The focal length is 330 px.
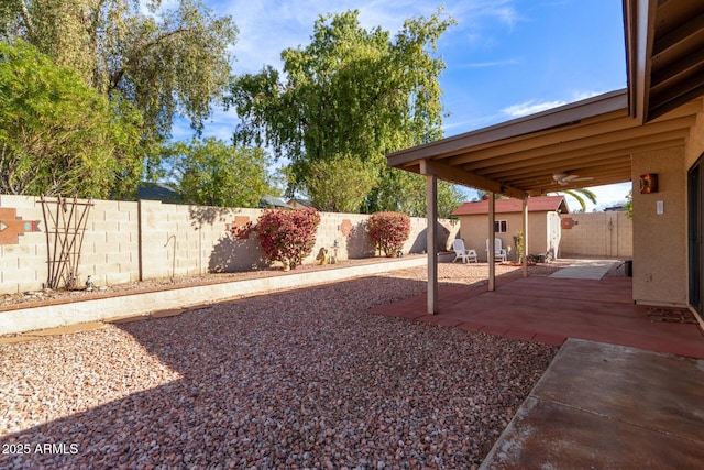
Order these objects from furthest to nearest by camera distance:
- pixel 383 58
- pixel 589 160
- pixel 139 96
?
pixel 383 58
pixel 139 96
pixel 589 160

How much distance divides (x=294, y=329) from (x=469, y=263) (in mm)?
11011

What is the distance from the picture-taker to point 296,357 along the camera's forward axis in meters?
3.76

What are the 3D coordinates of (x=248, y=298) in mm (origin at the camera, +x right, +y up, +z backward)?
(-2209, -1356, -6949)

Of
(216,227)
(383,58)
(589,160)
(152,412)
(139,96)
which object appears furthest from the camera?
(383,58)

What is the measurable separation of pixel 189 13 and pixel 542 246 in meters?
17.2

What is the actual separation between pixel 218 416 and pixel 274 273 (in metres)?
6.44

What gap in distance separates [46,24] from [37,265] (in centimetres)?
765

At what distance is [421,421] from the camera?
244 centimetres

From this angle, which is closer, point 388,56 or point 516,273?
point 516,273

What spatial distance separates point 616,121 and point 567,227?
588 inches

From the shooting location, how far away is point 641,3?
5.66 ft

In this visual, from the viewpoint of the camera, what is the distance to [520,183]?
796cm

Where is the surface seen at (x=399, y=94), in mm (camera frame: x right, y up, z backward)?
(2783, 8189, -19016)

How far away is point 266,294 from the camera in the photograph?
7.38 meters

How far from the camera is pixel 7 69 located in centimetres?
591

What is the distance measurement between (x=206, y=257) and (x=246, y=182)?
2.86 m

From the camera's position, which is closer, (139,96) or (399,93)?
(139,96)

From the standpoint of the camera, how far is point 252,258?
382 inches

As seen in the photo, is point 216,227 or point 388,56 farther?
point 388,56

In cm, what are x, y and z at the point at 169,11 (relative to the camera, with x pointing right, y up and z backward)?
(-707, 867, -1270)

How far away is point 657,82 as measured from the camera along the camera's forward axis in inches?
106

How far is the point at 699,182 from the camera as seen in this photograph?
14.4ft
